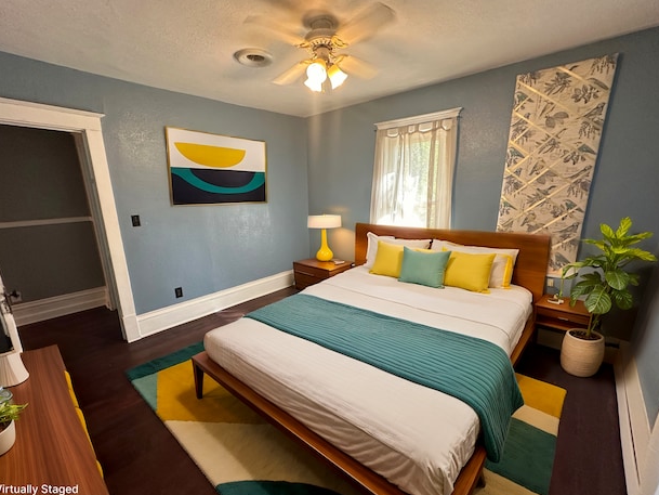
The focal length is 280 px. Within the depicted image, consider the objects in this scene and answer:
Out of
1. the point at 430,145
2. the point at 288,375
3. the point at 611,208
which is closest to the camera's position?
the point at 288,375

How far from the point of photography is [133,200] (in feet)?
9.07

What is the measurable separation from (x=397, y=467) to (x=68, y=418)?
145cm

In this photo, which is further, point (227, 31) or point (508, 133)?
point (508, 133)

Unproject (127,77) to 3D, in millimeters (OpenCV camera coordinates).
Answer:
(-1826, -1527, 2538)

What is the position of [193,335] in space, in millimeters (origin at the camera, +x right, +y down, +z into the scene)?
(-1455, 937, 2970)

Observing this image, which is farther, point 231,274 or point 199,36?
point 231,274

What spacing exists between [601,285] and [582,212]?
65cm

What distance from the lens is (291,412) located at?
148cm

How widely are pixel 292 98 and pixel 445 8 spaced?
196 centimetres

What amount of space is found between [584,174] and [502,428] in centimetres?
214

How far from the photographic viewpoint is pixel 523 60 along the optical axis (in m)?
2.49

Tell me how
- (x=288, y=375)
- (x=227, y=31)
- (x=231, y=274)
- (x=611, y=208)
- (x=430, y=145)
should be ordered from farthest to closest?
1. (x=231, y=274)
2. (x=430, y=145)
3. (x=611, y=208)
4. (x=227, y=31)
5. (x=288, y=375)

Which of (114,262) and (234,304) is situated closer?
(114,262)

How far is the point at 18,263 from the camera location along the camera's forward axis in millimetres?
3213

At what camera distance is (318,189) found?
13.9 feet

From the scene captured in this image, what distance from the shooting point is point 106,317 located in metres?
3.39

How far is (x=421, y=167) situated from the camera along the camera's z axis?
3.15 meters

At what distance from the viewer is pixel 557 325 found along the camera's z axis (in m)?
2.42

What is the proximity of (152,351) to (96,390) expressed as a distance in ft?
1.78

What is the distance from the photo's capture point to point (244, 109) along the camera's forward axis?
3.50 meters

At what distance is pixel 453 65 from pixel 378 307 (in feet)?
7.23

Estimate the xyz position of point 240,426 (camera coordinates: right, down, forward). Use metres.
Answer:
(-0.58, 1.17, 1.82)
